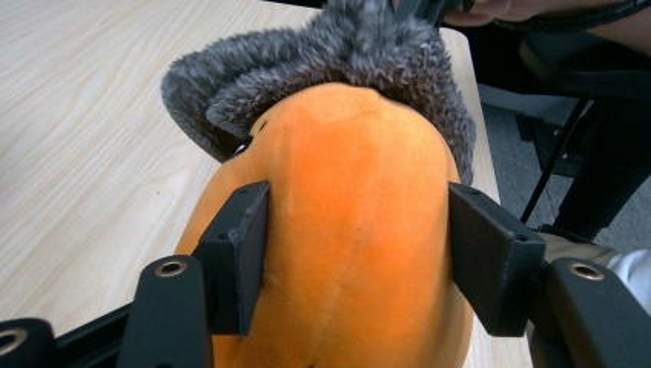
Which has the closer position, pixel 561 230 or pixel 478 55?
pixel 561 230

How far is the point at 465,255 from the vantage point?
8.4 centimetres

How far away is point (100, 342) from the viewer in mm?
63

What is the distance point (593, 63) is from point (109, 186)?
1.304 ft

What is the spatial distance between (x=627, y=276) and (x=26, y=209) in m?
0.462

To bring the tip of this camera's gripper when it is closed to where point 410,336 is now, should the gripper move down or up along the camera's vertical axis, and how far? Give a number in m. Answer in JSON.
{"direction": "down", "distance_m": 0.029}

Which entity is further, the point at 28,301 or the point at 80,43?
the point at 80,43

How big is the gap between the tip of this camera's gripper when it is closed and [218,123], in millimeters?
61

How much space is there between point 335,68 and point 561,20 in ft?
0.730

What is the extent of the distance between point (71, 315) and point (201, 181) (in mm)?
106

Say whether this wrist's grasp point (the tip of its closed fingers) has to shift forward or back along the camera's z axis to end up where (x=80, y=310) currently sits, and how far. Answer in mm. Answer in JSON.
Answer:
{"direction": "forward", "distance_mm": 63}

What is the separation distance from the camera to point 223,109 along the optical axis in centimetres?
12.5

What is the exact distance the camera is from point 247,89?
0.397 ft

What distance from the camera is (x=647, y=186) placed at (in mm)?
1179

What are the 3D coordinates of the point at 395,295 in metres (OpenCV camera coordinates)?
(0.017, 0.026, 0.077)

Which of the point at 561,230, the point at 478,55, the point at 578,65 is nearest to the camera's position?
the point at 578,65

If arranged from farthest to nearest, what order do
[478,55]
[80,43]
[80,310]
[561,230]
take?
1. [478,55]
2. [561,230]
3. [80,43]
4. [80,310]

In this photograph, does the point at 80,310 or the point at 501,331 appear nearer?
the point at 501,331

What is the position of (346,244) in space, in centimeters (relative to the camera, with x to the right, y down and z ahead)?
(0.5, 1.5, 7.9)

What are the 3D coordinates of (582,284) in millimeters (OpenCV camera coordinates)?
(48, 19, 62)

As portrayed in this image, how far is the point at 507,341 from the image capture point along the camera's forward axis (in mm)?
179

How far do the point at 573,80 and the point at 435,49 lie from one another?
249 millimetres

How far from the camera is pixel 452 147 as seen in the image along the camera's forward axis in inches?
5.12

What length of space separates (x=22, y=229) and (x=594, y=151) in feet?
1.846

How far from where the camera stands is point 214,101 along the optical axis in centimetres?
12.7

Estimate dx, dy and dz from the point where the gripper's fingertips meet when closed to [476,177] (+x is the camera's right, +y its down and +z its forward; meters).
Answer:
(0.108, -0.012, 0.146)

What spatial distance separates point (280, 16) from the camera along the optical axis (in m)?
0.425
